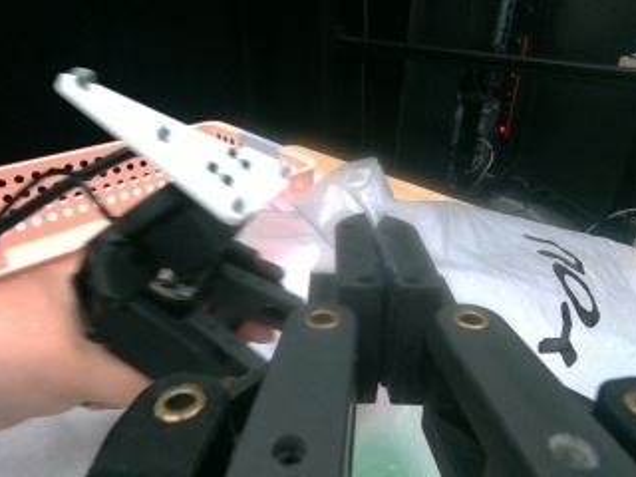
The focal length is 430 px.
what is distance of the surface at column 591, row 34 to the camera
It's about 152.1 cm away.
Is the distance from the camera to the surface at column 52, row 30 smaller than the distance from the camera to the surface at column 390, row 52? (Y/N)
Y
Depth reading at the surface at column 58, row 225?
The camera is 45.7 cm from the surface at column 58, row 225.
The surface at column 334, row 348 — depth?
About 6.4 cm from the camera.
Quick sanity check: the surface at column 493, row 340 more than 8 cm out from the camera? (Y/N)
N
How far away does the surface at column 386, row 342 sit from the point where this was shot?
Maybe 8.2 cm.
